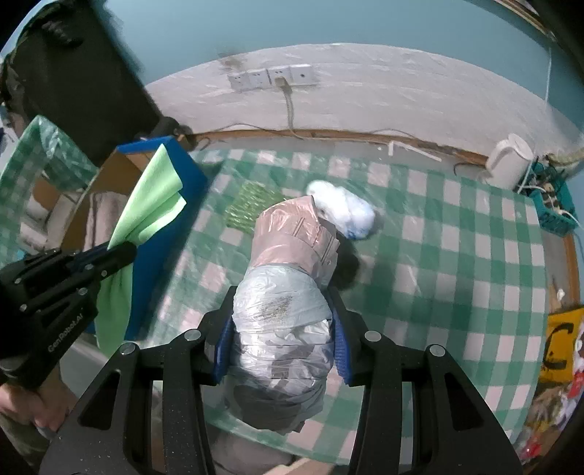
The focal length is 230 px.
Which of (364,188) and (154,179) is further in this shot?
(364,188)

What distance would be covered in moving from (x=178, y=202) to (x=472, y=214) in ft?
1.209

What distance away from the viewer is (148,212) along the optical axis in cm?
15.9

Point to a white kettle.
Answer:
[509, 164]

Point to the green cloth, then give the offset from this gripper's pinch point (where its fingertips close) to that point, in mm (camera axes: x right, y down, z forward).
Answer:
(153, 197), offset (-106, -68, 31)

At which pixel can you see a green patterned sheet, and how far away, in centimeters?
[248, 205], 31.2 centimeters

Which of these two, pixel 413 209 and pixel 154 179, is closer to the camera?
pixel 154 179

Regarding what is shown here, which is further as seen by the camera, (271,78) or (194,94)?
(194,94)

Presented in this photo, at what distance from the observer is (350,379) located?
6.2 centimetres

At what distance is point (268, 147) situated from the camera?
919mm

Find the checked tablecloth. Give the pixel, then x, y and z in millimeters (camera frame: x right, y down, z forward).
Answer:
(438, 256), at (202, 26, 241)

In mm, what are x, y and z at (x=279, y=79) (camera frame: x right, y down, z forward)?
(-12, -566, 672)

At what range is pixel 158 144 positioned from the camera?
0.988 ft

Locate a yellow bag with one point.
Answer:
(560, 347)

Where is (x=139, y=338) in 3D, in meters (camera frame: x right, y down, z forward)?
(-0.220, 0.156, 0.268)

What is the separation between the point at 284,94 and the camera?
0.736 m

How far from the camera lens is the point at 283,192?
323 millimetres

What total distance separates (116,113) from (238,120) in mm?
594

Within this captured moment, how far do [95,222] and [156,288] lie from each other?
0.634ft

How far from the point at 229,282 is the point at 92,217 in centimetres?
31.1

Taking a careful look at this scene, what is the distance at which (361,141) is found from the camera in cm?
81.3

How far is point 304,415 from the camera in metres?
0.076
